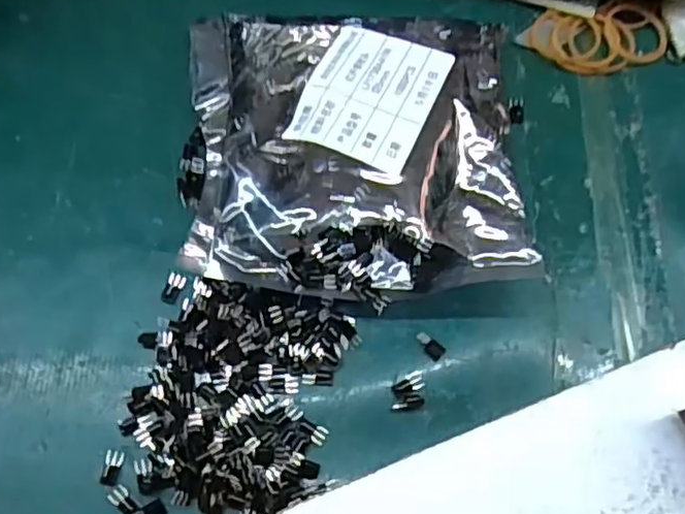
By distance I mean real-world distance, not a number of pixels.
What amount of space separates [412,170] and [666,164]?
5.00 inches

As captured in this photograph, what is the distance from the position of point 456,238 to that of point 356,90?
0.071 meters

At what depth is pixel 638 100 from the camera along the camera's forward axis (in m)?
0.311

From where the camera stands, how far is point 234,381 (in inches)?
9.75

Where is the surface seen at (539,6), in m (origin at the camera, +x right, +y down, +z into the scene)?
(0.096, -0.121, 0.330)

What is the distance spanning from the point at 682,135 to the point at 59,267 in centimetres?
27.8

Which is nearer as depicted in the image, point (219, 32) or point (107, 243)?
point (107, 243)

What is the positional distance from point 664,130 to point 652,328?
9.6 centimetres

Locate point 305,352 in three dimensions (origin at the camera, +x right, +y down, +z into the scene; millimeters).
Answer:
(-14, 37, 255)

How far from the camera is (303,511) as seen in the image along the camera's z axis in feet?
0.659

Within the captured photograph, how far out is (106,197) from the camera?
28.2cm

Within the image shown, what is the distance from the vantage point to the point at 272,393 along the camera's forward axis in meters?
0.249

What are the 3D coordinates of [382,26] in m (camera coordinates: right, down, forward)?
(0.017, -0.100, 0.293)

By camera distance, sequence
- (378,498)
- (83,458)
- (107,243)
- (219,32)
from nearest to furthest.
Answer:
(378,498) < (83,458) < (107,243) < (219,32)

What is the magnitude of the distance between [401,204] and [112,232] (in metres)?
0.123

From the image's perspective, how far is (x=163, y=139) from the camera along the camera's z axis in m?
0.293

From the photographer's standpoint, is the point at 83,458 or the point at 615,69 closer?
the point at 83,458

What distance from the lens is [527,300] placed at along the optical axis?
268 mm

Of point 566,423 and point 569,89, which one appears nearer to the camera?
point 566,423

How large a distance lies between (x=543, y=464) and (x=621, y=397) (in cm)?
3.6

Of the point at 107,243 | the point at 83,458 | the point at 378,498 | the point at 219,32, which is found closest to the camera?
the point at 378,498

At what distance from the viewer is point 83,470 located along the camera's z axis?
0.774 ft

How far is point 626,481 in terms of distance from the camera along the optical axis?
0.210 meters
